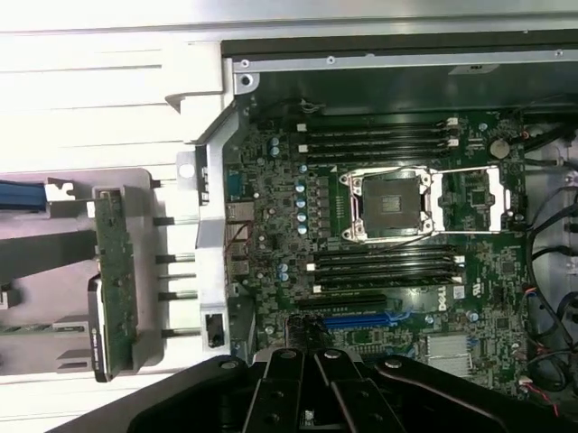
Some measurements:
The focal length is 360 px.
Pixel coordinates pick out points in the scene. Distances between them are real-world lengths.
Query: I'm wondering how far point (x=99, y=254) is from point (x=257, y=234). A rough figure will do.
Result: 14 centimeters
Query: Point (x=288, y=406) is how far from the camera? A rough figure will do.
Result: 8 centimeters
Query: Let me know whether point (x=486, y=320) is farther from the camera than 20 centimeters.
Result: yep
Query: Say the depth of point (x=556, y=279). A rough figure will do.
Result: 38 centimeters
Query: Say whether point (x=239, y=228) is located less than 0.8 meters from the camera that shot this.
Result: yep
